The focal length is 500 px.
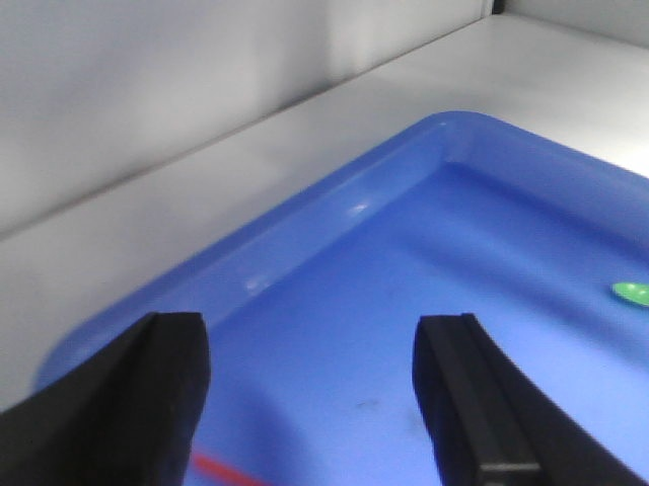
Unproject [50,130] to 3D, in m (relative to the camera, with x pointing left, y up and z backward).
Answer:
(0.171, 0.059, -0.328)

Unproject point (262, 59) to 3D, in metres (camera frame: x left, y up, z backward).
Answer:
(0.042, 0.134, -0.415)

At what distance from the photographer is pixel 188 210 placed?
34.4cm

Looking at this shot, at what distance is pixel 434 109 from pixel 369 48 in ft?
0.357

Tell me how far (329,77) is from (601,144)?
0.778 ft

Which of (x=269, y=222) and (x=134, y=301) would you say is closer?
(x=134, y=301)

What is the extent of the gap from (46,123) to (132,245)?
0.097 meters

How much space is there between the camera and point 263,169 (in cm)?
37.7

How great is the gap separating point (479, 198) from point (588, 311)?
0.327 feet

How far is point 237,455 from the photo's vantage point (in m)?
0.212

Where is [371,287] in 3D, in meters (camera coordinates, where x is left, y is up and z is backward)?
(-0.032, -0.037, -0.277)

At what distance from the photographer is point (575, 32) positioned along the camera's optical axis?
538mm

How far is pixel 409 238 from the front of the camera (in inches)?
11.99

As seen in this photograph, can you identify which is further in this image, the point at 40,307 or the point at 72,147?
the point at 72,147

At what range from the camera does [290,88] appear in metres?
0.450

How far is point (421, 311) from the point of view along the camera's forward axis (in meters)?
0.264

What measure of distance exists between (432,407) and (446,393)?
1.0 cm

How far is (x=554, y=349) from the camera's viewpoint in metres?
0.243

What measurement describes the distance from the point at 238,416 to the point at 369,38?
383 millimetres

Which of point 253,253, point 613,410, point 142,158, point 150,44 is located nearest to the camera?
point 613,410

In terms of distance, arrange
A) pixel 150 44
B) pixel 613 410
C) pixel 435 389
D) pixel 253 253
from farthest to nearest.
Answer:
pixel 150 44
pixel 253 253
pixel 613 410
pixel 435 389

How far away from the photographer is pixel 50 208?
35.2cm

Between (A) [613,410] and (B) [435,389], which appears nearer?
(B) [435,389]
